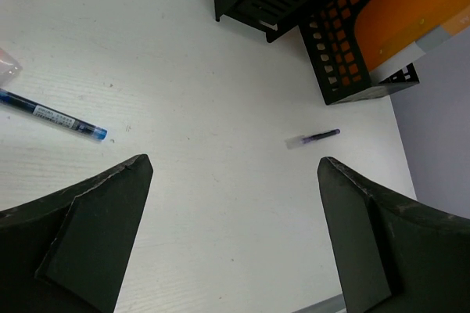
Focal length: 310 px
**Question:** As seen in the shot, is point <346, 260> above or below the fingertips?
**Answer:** below

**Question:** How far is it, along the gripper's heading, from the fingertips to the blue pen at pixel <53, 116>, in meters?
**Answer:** 0.082 meters

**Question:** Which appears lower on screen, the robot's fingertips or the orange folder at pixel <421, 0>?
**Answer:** the robot's fingertips

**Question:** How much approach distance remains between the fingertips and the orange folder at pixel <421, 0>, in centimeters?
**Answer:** 33.9 centimeters

